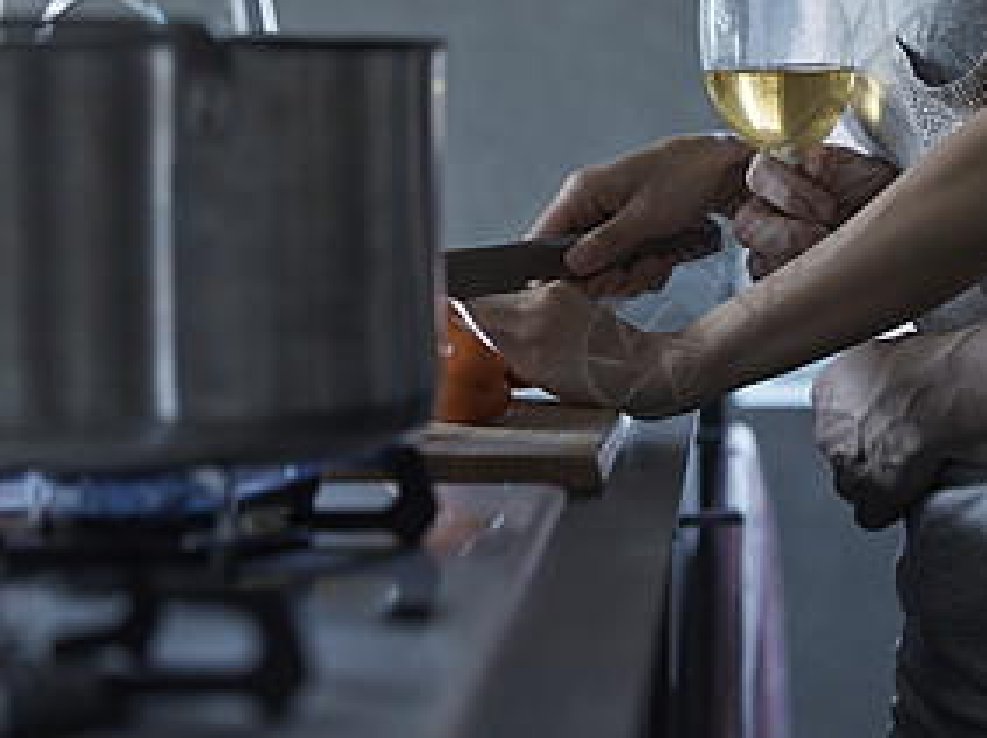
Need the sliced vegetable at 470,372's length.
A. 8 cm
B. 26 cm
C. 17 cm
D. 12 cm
A.
